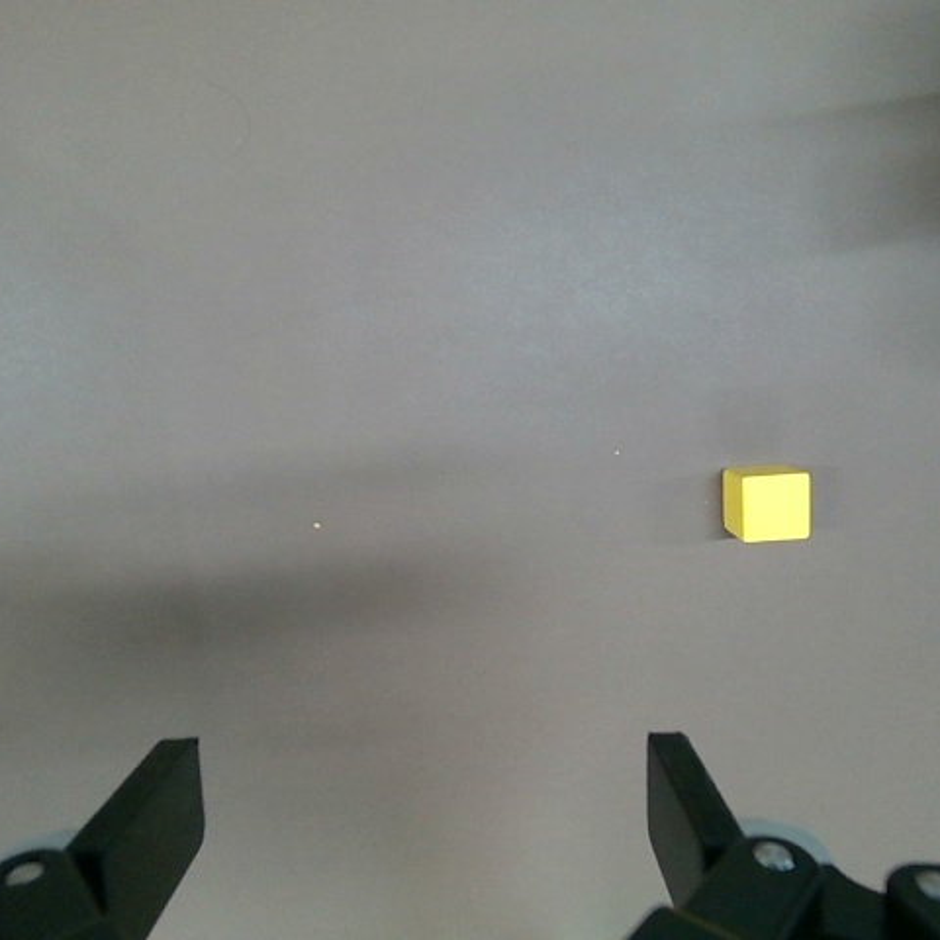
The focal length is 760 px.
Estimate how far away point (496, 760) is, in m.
0.640
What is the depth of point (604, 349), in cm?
58.9
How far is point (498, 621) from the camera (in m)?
0.622
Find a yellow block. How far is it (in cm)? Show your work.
Pixel: (764, 498)
Edge pixels: (723, 504), (809, 504)
Size in the image = 809 - 723 = 86 px
Real size ≈ 6.2 cm
Depth = focal length * real size / size in the image = 760 * 6.2 / 86 = 54.8 cm
